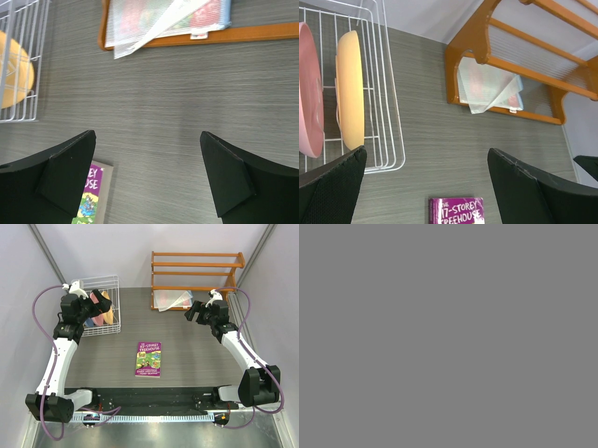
**Question:** Would the hand remain short of the dish rack at pixel 389,102 following a 0.37 m forward move along its axis?
**Answer:** nope

**Question:** side-to-side offset of the dish rack at pixel 389,102 from fingertips
**Answer:** left 0.099 m

